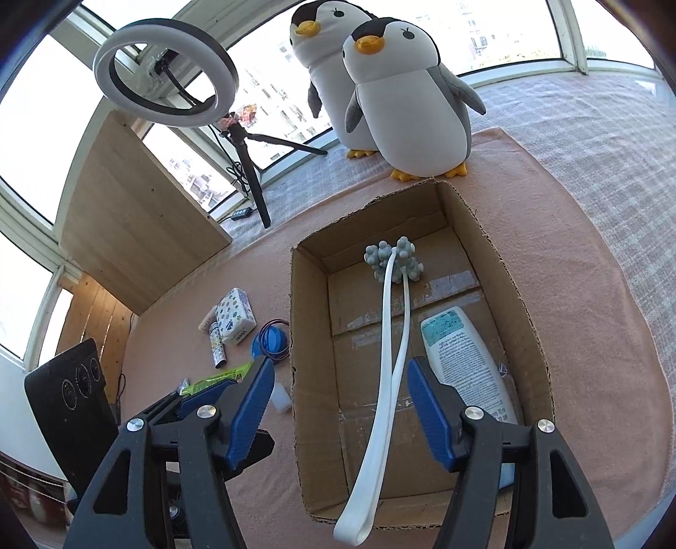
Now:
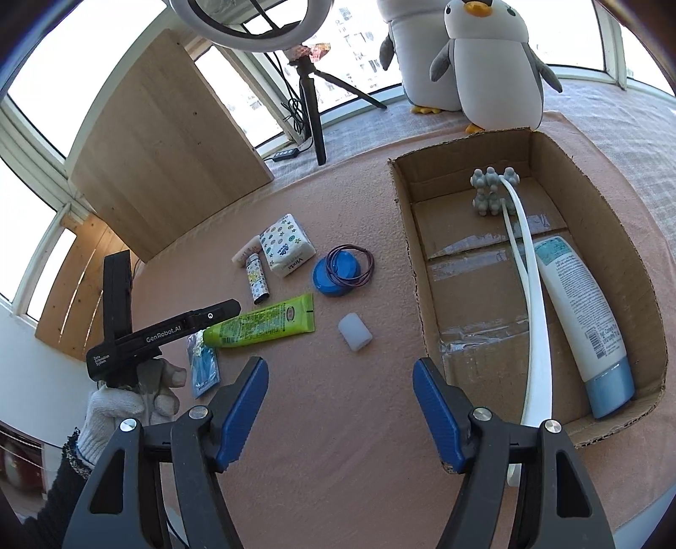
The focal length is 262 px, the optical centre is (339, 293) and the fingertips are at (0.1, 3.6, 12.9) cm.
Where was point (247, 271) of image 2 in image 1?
[210, 338]
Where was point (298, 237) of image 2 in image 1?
[239, 314]
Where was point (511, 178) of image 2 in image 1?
[401, 251]
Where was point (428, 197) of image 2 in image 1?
[341, 267]
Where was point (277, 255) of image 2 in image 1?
[225, 330]
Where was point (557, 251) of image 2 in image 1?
[445, 330]
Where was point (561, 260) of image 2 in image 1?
[446, 341]
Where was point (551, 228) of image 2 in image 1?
[458, 291]
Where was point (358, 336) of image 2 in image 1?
[281, 402]
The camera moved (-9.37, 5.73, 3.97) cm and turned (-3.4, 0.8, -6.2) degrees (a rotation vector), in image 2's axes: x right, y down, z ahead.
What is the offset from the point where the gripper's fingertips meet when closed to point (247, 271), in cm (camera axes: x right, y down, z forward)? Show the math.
In image 1: (210, 338)
Lens distortion: too large to triangulate
Estimated depth ≈ 34.0 cm
Right of the camera ≈ -12.5 cm
Down from the camera ≈ -3.0 cm
Offset = (right, down, depth) - fingertips = (-12.5, -3.0, 34.0) - (0.1, 3.6, 12.9) = (-12.6, -6.6, 21.1) cm
Is that point where the fingertips would close? no
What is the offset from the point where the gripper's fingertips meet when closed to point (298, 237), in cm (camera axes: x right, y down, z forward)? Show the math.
In image 1: (239, 314)
Lens distortion: too large to triangulate
Estimated depth ≈ 29.2 cm
Right of the camera ≈ -4.7 cm
Down from the camera ≈ -6.4 cm
Offset = (right, down, depth) - fingertips = (-4.7, -6.4, 29.2) - (0.1, 3.6, 12.9) = (-4.8, -10.0, 16.3) cm
Is that point where the fingertips would close? no
